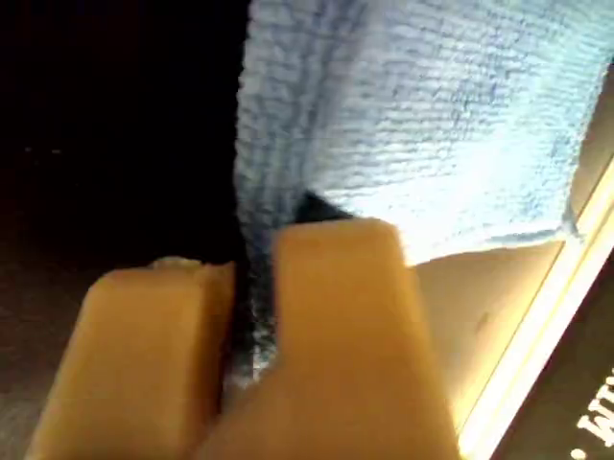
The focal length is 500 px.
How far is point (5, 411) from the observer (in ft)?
0.43

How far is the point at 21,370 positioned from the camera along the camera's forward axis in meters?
0.13

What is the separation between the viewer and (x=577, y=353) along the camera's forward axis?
1.299ft

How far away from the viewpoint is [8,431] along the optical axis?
134 mm

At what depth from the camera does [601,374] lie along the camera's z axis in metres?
0.39

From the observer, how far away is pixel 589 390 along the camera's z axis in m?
0.39

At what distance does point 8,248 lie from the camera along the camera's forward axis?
0.374 feet

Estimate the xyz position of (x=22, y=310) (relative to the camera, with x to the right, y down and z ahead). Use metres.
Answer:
(-0.073, 0.015, 0.122)

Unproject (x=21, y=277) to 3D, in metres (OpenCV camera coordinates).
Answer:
(-0.071, 0.007, 0.118)

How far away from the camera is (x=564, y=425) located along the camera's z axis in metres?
0.41

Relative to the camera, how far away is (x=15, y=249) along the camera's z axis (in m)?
0.12

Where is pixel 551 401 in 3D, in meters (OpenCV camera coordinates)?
(0.201, 0.128, 0.415)
